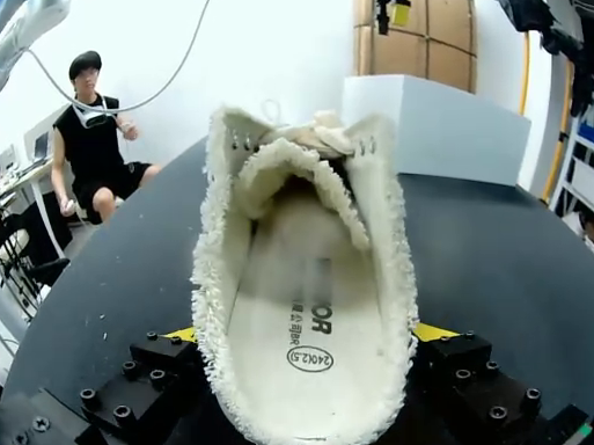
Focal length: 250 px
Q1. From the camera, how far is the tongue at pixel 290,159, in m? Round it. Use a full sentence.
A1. The tongue at pixel 290,159 lies at roughly 0.11 m from the camera.

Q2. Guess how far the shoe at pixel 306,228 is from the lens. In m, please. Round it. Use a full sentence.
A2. The shoe at pixel 306,228 is at a depth of 0.15 m.

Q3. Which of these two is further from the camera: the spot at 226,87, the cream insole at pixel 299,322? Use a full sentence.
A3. Of the spot at 226,87 and the cream insole at pixel 299,322, the one sitting further away is the spot at 226,87.

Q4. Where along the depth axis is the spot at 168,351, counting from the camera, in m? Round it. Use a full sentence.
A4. The spot at 168,351 lies at roughly 0.06 m from the camera.

